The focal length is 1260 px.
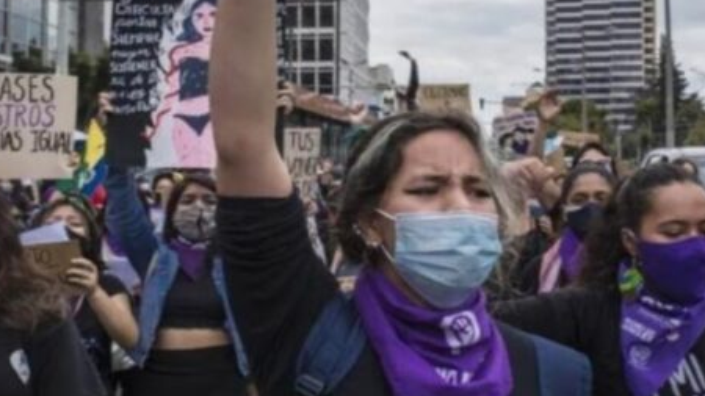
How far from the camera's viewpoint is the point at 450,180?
2.51m

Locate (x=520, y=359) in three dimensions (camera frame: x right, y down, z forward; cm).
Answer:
(33, 32, 250)

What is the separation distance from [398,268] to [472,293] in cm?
17

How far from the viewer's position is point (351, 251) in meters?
2.57

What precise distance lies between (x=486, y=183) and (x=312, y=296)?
1.51ft

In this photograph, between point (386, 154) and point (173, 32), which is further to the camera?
point (173, 32)

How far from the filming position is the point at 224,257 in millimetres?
2323

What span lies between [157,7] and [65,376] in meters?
4.84

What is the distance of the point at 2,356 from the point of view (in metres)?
3.59

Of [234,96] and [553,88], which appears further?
[553,88]

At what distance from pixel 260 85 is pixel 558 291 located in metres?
1.92

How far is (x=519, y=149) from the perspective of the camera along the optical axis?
787 centimetres

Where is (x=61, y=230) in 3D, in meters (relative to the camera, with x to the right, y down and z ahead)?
(-1.19, 0.13, 5.21)

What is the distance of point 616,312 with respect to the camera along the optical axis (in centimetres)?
382

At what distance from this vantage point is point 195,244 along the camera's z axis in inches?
229

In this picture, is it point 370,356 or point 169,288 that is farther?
point 169,288

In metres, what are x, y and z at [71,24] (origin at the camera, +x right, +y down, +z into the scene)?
(-12.00, -7.43, 54.03)

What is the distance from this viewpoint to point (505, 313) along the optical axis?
378 centimetres

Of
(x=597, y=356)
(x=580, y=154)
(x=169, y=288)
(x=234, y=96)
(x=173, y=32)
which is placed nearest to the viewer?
(x=234, y=96)

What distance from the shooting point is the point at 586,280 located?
400 cm

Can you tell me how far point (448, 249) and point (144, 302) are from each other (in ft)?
11.5

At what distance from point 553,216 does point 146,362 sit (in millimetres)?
2453

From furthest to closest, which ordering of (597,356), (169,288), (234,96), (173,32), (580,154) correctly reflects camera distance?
1. (580,154)
2. (173,32)
3. (169,288)
4. (597,356)
5. (234,96)
